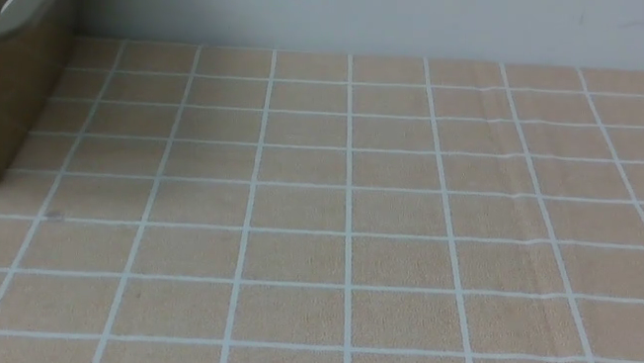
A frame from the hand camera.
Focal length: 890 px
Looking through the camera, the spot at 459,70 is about 0.565m away.
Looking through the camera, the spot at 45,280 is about 0.385m away.
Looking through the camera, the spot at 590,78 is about 0.557m away.
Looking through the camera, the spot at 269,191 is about 0.447m away.
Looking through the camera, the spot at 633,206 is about 0.441m away.
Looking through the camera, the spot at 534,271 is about 0.396m away.
